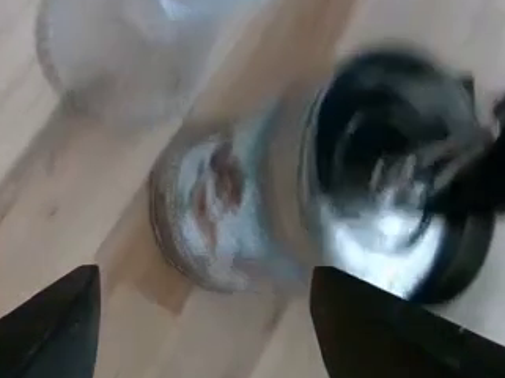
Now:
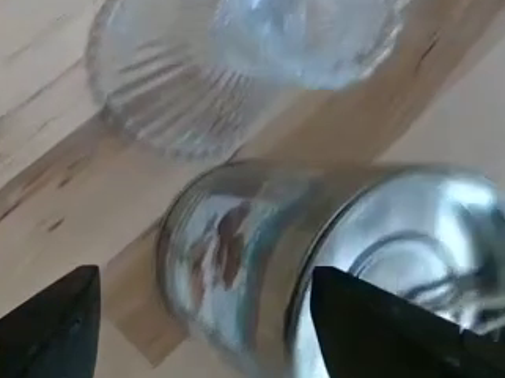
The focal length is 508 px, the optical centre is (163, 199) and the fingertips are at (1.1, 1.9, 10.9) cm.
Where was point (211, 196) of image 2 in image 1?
[191, 149]
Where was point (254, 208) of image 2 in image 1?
[236, 139]
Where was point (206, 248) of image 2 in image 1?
[205, 186]
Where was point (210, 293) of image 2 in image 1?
[222, 223]
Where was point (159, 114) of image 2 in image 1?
[118, 85]
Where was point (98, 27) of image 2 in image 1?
[42, 23]
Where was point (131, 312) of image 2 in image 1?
[144, 271]
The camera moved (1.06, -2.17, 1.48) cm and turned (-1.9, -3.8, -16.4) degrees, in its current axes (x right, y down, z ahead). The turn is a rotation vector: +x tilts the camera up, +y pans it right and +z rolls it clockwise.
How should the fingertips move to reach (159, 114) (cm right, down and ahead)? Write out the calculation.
Same point in image 1: (118, 85)
Lens distortion: small
With the camera's turn undone = (118, 85) rotated by (1.9, 3.8, 16.4) degrees = (188, 64)
Parallax in y = 64 - 114 = -50 px
Pixels from centre = 64 - 199 = -135 px
Depth = (focal length * move down - pixels from centre * move ahead) / parallax = (508 * (-2.17) - (-135) * 1.48) / (-50) = (-1102.36 - (-199.8)) / (-50) = -902.56 / (-50) = 18.1 cm
Right of the camera = (x - centre x) * depth / focal length = (159 - 163) * 18.1 / 508 = -0.1 cm
Down from the camera = (y - centre y) * depth / focal length = (114 - 199) * 18.1 / 508 = -3.0 cm
From the fingertips = (right, down, depth) - fingertips = (-0.1, -3.0, 18.1) - (1.1, 1.9, 10.9) = (-1.2, -4.9, 7.2) cm
Between the fingers? no
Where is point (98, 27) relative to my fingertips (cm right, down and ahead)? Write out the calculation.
Same point in image 1: (42, 23)
Lens distortion: small
With the camera's turn undone = (42, 23) rotated by (1.9, 3.8, 16.4) degrees = (132, -16)
Parallax in y = -16 - 27 = -43 px
Pixels from centre = -16 - 199 = -215 px
Depth = (focal length * move down - pixels from centre * move ahead) / parallax = (508 * (-2.17) - (-215) * 1.48) / (-43) = (-1102.36 - (-318.2)) / (-43) = -784.16 / (-43) = 18.2 cm
Right of the camera = (x - centre x) * depth / focal length = (98 - 163) * 18.2 / 508 = -2.3 cm
Down from the camera = (y - centre y) * depth / focal length = (27 - 199) * 18.2 / 508 = -6.2 cm
From the fingertips = (right, down, depth) - fingertips = (-2.3, -6.2, 18.2) - (1.1, 1.9, 10.9) = (-3.4, -8.1, 7.3) cm
Between the fingers? no
